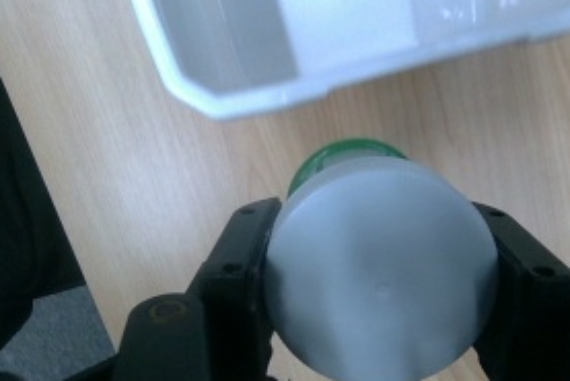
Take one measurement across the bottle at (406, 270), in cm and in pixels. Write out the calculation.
Real size ~ 4.2 cm
Endpoints: (268, 243), (496, 289)
Apparent size = sqrt((496 - 268)**2 + (289 - 243)**2) = 233 px
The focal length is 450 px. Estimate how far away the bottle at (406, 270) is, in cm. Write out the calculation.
Depth = focal length * real size / apparent size = 450 * 4.2 / 233 = 8.1 cm
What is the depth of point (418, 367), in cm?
8.3
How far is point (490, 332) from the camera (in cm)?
8.4
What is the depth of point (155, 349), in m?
0.06
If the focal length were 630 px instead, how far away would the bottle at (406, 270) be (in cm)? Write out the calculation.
Depth = focal length * real size / apparent size = 630 * 4.2 / 233 = 11.4 cm
